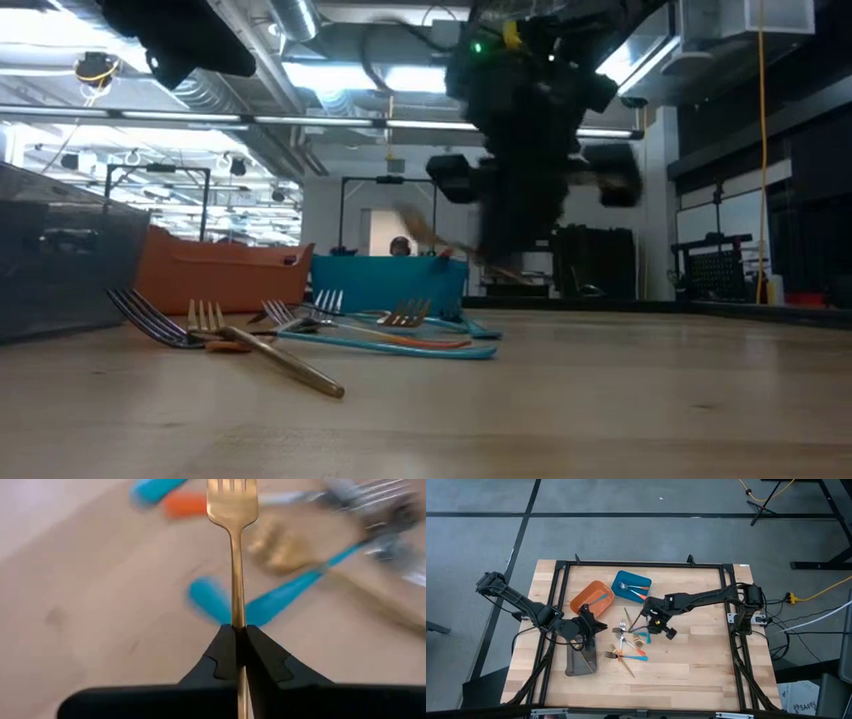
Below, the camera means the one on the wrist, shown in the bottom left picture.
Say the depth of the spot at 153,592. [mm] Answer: 159
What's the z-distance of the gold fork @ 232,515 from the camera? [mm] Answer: 107
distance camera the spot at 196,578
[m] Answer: 0.16
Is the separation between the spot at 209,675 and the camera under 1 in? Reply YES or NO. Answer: NO
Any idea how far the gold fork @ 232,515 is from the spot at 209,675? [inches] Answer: 3
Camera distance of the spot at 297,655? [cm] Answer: 16
